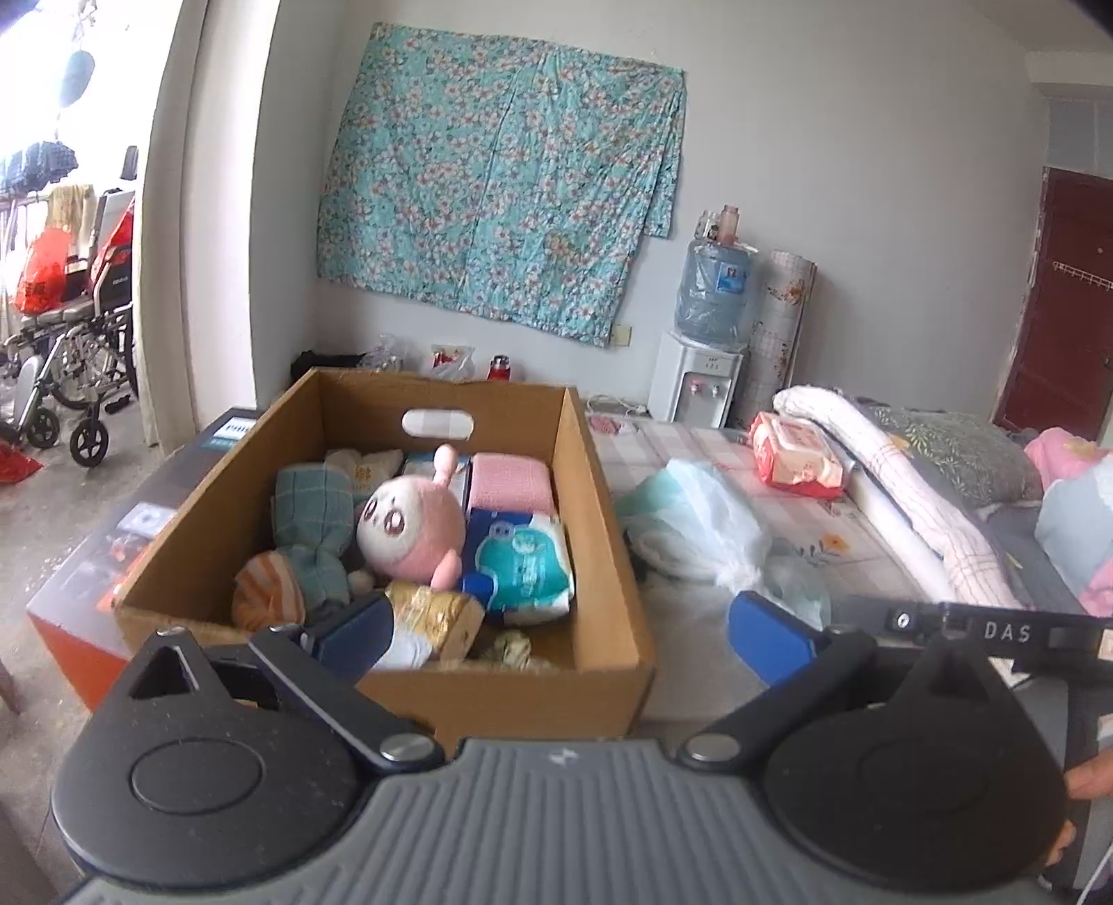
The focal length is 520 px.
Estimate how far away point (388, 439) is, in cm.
58.7
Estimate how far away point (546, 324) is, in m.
2.064
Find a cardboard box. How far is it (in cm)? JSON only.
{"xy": [600, 649], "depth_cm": 31.3}
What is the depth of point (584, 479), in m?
0.426
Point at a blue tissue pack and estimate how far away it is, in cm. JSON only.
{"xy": [515, 554], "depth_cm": 41.7}
